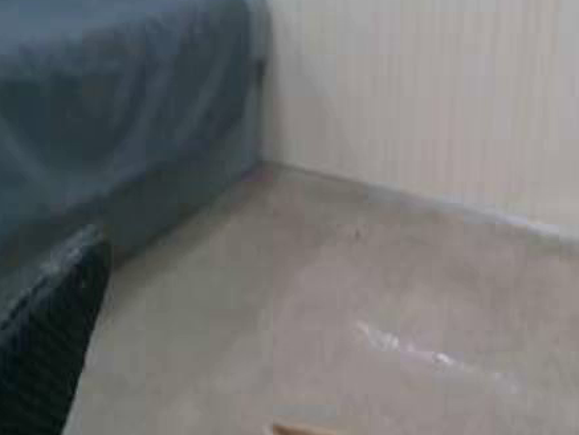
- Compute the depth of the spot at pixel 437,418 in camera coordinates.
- ~728 mm
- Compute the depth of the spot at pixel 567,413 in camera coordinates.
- ~737 mm
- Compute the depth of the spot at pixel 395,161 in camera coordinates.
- ~1247 mm
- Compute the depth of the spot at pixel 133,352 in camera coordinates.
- ~835 mm
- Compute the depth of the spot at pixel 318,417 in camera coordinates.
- ~734 mm
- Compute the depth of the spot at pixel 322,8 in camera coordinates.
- ~1235 mm
